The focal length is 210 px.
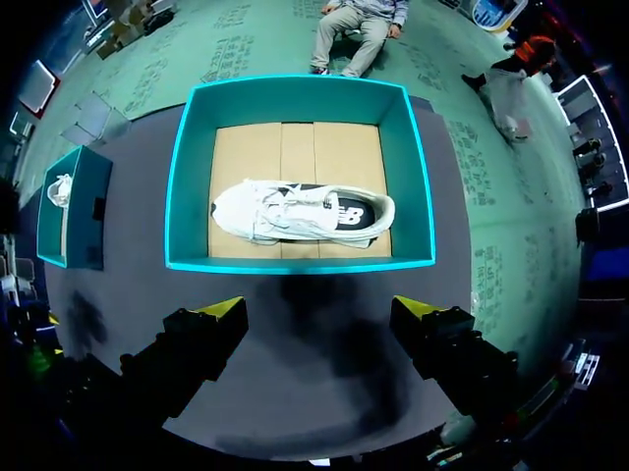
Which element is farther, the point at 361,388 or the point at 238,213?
the point at 361,388

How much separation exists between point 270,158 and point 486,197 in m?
1.775

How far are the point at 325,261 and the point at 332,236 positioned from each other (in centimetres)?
4.2

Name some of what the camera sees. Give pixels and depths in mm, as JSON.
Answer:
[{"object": "white shoe", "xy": [300, 214], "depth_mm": 285}]

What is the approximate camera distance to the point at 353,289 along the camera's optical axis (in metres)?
0.378

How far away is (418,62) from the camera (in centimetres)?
146.2

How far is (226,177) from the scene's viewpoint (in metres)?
0.371

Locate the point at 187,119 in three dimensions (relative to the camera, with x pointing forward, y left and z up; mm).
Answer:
(247, 207, 168)

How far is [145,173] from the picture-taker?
0.362m

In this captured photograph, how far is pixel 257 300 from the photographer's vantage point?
35.9cm

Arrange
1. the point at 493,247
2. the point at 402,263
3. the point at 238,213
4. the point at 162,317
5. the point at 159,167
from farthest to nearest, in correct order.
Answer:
the point at 493,247 > the point at 159,167 > the point at 162,317 > the point at 238,213 > the point at 402,263

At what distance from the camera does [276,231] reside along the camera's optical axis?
29.2 centimetres

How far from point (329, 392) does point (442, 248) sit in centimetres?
40.6

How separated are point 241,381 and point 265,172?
0.442m

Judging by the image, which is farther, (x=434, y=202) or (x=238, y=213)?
(x=434, y=202)

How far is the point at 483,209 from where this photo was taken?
1.311 m

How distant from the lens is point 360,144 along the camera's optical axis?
40.5 centimetres

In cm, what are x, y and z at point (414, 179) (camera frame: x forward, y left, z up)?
(29.6, -14.8, 7.4)
